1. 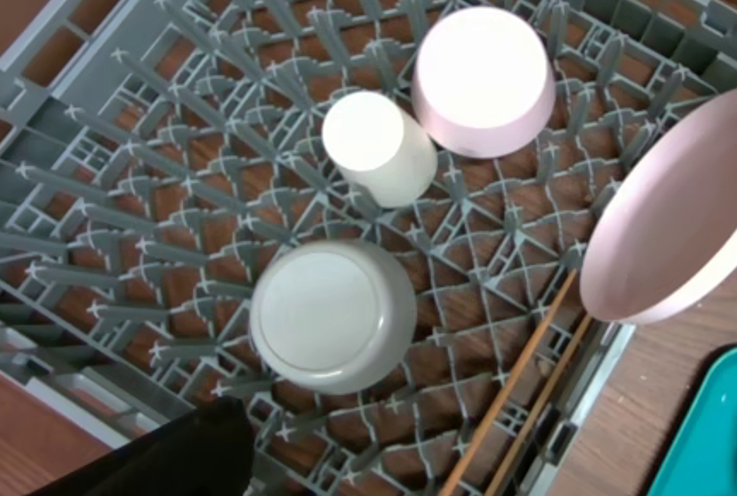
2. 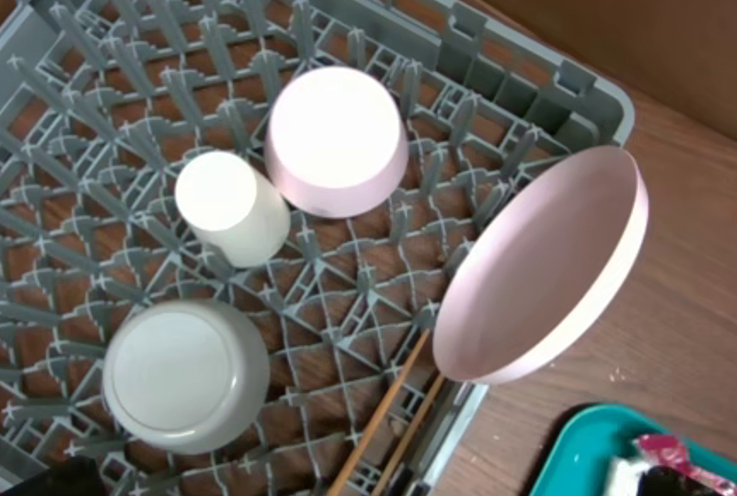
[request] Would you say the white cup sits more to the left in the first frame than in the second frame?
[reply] no
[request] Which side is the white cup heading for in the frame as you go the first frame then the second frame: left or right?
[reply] left
